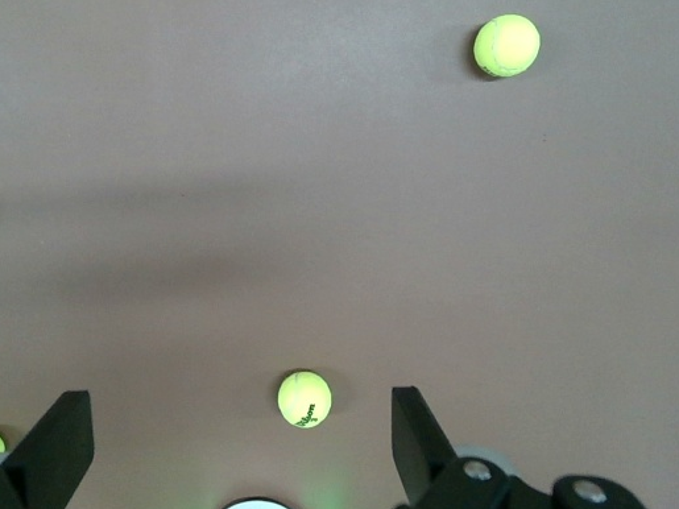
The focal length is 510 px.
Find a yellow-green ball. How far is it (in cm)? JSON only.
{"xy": [505, 49], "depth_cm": 54.1}
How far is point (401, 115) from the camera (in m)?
0.61
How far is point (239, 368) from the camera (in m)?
0.69
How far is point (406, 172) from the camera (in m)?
0.62
